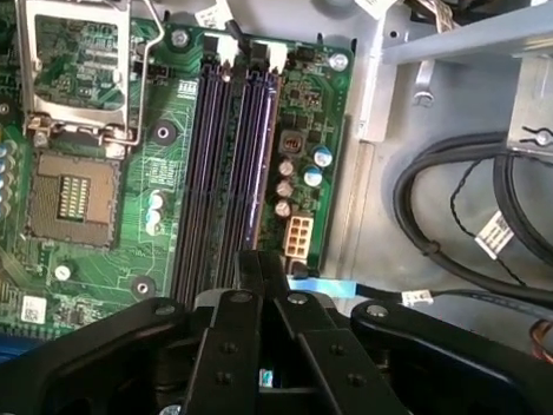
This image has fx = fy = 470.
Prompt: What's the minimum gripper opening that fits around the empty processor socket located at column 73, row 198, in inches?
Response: 1.6 inches

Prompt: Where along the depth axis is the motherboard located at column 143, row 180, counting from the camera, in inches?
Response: 8.5 inches

